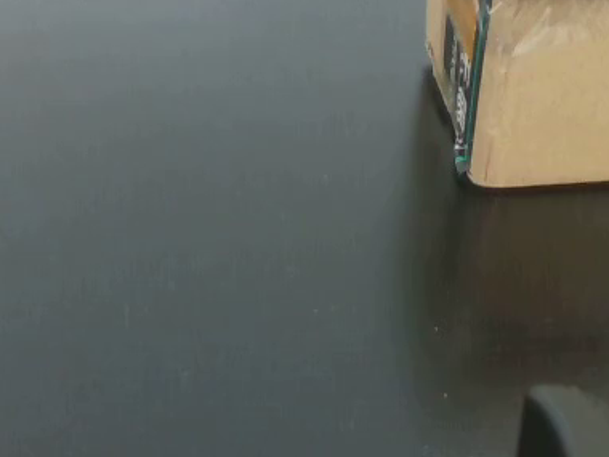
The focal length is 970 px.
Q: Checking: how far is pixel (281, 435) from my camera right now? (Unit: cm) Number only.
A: 27.0
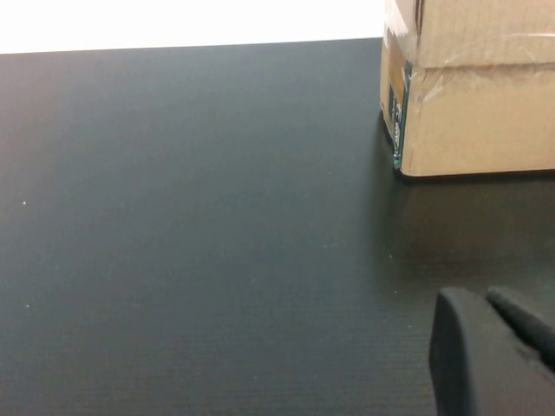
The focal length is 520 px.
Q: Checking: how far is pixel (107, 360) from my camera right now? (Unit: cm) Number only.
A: 25.3
